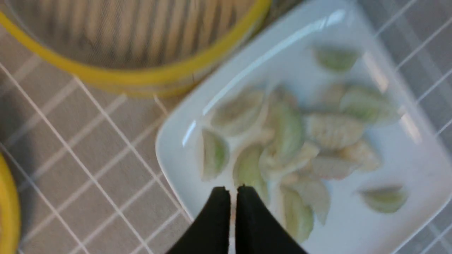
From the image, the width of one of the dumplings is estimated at 4 cm.
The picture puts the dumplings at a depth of 30 cm.
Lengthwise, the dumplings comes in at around 5 cm.
